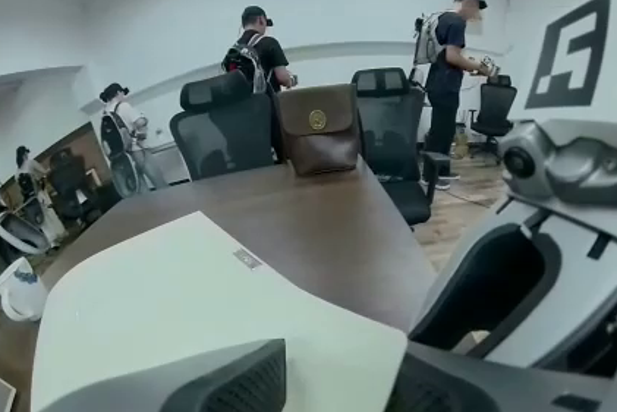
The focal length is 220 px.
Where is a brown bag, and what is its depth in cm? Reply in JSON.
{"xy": [317, 154], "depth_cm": 46.9}
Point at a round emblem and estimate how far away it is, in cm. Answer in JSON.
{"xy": [317, 120], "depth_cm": 43.7}
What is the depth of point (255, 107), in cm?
98.1
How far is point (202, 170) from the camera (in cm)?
101.5
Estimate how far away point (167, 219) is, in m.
0.412
